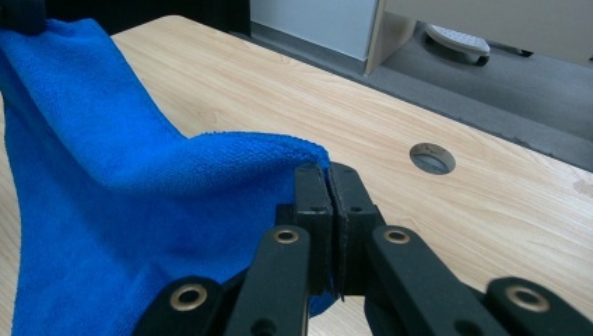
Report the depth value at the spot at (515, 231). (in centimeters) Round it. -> 27 centimeters.
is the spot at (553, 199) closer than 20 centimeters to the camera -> No.
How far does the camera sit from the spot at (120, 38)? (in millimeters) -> 517 millimeters.
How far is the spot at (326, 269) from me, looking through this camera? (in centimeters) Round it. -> 8 centimeters.
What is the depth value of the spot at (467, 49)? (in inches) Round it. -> 63 inches.
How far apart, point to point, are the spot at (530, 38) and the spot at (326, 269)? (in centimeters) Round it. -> 141 centimeters.
